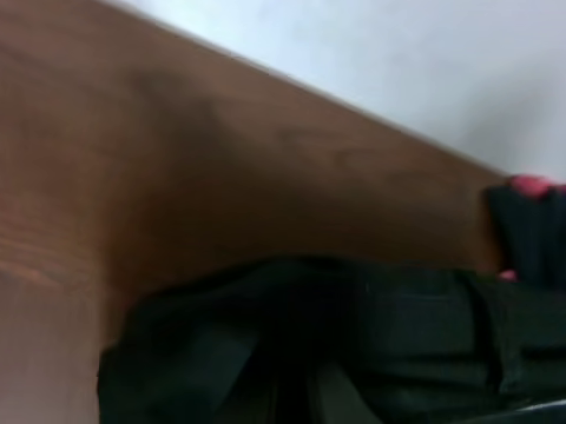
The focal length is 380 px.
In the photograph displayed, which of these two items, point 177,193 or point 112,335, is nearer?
point 112,335

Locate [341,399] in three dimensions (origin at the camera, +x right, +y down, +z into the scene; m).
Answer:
(0.010, 0.031, 0.062)

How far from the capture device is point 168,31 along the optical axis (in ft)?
1.65

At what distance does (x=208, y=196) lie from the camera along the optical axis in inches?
17.96

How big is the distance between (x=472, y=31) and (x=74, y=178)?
0.49m

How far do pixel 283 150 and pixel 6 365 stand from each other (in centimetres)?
37.6

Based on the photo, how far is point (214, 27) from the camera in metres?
0.50

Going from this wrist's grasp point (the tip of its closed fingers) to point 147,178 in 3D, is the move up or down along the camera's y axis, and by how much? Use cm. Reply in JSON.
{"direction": "up", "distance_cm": 7.1}

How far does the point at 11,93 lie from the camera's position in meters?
0.40

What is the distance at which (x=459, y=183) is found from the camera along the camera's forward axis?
2.218 feet

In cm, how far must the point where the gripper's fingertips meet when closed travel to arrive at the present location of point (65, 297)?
33.8

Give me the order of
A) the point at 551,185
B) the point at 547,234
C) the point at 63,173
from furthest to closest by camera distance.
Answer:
the point at 551,185
the point at 547,234
the point at 63,173

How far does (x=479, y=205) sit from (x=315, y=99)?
0.36 meters

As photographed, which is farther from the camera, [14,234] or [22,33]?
[22,33]

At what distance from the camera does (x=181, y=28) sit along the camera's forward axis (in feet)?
1.66

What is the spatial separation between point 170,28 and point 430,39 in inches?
13.29

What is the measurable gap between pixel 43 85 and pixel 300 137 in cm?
31.3

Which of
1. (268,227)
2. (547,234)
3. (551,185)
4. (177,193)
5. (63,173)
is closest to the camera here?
(63,173)

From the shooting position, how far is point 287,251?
18.89 inches

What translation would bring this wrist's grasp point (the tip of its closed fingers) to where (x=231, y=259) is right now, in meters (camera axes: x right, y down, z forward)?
(-0.060, 0.021, 0.349)

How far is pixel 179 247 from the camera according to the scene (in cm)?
42.2

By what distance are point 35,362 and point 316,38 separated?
0.47 meters

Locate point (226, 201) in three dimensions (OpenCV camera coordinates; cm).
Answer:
(-6.7, -1.2, 46.4)

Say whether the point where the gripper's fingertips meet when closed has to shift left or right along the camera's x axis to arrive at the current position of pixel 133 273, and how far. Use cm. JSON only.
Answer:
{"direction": "left", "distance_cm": 15.3}

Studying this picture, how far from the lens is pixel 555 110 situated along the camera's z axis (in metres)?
0.57

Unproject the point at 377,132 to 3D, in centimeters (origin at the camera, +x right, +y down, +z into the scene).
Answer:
(15.5, -13.0, 62.1)
